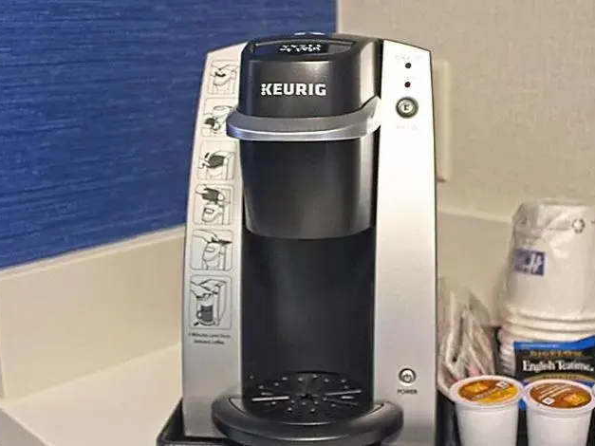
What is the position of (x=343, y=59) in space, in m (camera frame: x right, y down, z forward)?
(0.03, -0.12, 0.64)

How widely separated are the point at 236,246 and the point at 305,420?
0.49ft

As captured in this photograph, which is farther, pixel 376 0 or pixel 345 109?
pixel 376 0

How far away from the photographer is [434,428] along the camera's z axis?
71 cm

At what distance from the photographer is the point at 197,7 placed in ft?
3.33

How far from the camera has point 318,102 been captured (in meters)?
0.62

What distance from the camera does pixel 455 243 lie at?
1079 millimetres

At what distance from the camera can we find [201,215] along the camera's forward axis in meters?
0.72

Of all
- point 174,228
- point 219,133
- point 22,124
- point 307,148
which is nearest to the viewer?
point 307,148

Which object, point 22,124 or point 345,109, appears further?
point 22,124

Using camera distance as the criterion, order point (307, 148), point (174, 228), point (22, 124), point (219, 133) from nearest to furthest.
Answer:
point (307, 148)
point (219, 133)
point (22, 124)
point (174, 228)

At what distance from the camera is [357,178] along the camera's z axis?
0.66m

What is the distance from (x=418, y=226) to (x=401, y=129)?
0.08 m

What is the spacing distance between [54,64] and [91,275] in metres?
0.22

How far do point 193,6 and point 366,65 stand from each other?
0.39 meters

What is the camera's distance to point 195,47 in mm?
1026

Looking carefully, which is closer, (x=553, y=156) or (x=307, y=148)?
(x=307, y=148)

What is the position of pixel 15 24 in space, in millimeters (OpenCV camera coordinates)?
(-270, -191, 859)

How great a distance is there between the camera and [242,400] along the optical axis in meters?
0.72

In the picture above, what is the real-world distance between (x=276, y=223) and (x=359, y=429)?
0.17 meters

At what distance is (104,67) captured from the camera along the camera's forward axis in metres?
0.94

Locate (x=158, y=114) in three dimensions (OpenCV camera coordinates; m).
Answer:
(-0.16, -0.12, 1.00)

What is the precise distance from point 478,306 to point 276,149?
1.55ft
